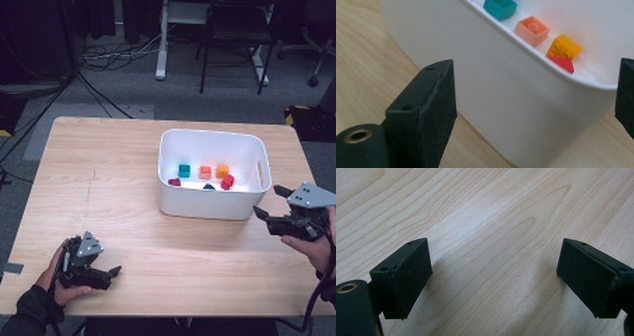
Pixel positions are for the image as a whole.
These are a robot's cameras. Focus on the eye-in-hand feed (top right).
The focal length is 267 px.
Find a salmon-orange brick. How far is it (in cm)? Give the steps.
Location: (531, 31)
Opposite edges: (522, 21), (542, 40)
Size in the image = sqrt((542 - 522)^2 + (40 - 21)^2) = 28 px
Actual size ≈ 3.6 cm
Depth = focal length * actual size / size in the image = 267 * 3.6 / 28 = 34.3 cm
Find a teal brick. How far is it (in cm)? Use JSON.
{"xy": [499, 5], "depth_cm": 35.1}
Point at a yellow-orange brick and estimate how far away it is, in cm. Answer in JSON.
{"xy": [563, 46], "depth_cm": 31.0}
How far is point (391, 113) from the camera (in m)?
0.065
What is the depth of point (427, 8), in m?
0.190
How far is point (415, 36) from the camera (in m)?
0.238
